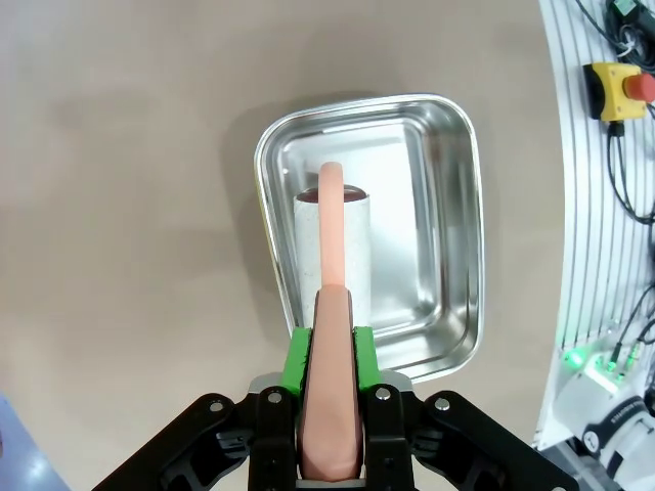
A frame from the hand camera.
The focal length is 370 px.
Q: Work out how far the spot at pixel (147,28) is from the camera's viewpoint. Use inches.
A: about 8.1 inches
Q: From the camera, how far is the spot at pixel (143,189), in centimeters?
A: about 23.9 centimeters
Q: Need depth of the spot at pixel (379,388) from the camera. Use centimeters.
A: about 10.5 centimeters
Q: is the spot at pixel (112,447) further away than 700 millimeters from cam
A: nope
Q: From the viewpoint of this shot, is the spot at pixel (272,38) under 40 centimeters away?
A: yep
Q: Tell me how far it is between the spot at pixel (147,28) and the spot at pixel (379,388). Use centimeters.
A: about 26.2 centimeters
